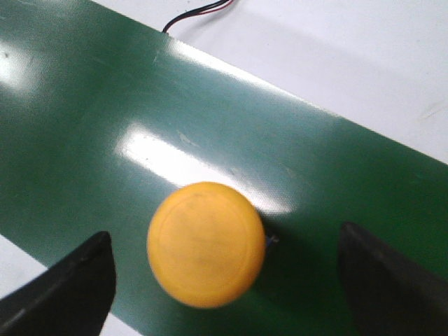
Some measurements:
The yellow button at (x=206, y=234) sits 1.2 centimeters from the gripper's fingertips.
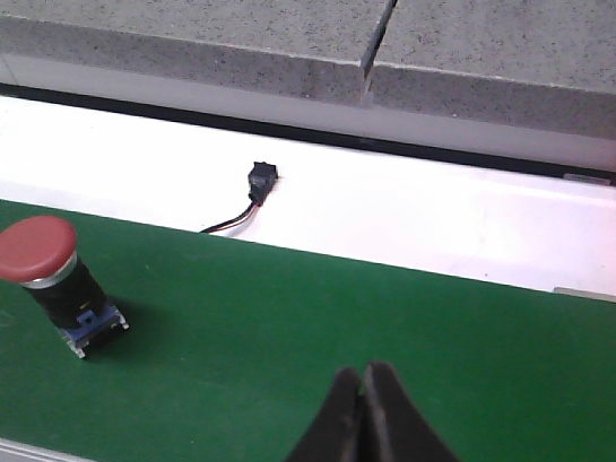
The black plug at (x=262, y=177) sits 37.6 centimeters from the gripper's fingertips.
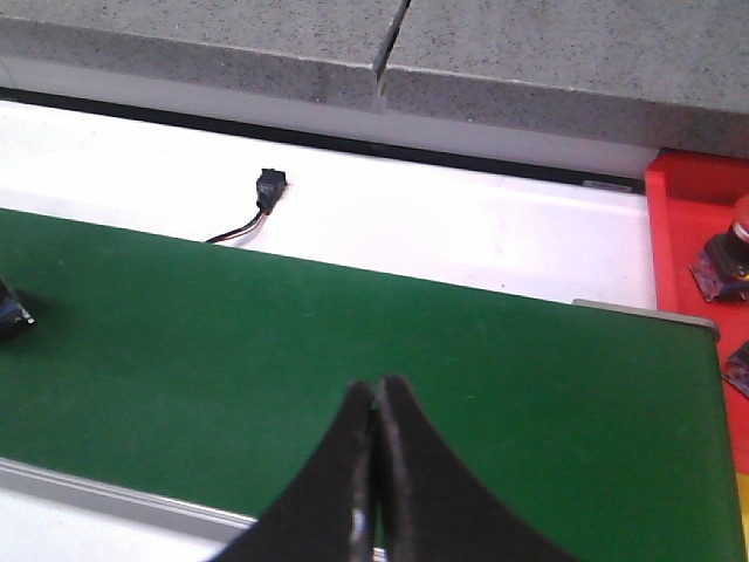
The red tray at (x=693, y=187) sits 42.7 centimeters from the gripper's fingertips.
